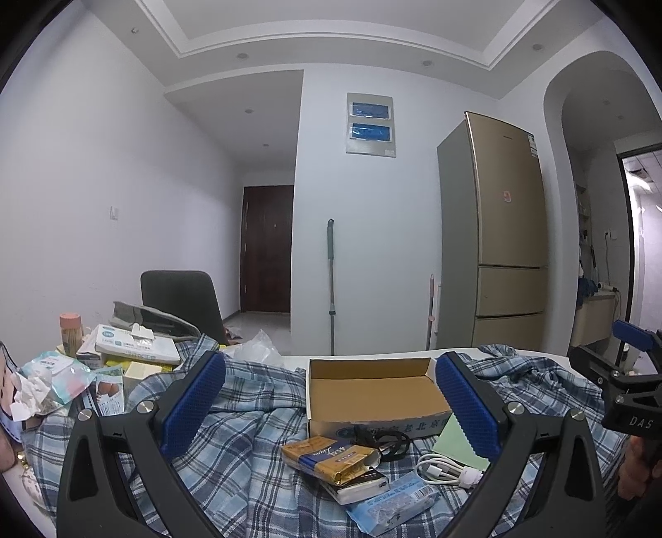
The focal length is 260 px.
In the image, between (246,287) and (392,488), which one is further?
(246,287)

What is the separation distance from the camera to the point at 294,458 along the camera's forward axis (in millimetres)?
197

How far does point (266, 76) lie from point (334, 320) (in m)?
1.909

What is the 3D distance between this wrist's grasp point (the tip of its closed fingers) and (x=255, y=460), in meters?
0.205

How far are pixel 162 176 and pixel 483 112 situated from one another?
2760mm

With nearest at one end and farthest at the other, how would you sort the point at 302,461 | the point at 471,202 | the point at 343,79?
the point at 302,461
the point at 471,202
the point at 343,79

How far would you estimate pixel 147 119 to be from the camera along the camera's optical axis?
131.1 cm

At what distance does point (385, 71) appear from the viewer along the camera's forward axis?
1.406 meters

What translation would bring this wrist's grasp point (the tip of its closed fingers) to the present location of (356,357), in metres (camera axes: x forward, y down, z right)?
(0.447, 0.149, 0.060)

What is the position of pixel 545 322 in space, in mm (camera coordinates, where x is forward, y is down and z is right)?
(1057, 245, 1230)

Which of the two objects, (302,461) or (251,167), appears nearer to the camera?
(302,461)

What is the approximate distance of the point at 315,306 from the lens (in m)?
1.514

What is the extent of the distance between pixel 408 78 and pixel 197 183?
2.360 m

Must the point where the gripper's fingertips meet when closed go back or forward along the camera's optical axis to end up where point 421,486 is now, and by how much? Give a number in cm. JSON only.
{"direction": "forward", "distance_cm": 3.1}

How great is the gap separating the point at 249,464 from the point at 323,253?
4.413 ft

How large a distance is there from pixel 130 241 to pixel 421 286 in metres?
2.077

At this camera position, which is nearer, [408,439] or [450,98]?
[408,439]

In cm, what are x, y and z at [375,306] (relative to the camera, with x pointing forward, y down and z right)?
(152.1, 16.4, 27.3)

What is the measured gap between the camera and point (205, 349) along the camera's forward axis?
446mm

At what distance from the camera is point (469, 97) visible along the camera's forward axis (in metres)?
1.431

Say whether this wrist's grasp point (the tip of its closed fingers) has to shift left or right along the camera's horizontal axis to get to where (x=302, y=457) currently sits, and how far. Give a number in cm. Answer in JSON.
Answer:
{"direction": "left", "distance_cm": 2.6}

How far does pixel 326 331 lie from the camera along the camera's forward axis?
4.989 ft

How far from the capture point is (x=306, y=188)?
4.841ft

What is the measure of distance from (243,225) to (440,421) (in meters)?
4.284

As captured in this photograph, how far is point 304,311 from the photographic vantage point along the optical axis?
1.514 m

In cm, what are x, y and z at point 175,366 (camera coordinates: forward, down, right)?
(38.1, 15.9, -28.3)

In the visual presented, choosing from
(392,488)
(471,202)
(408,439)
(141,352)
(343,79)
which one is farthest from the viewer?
(343,79)
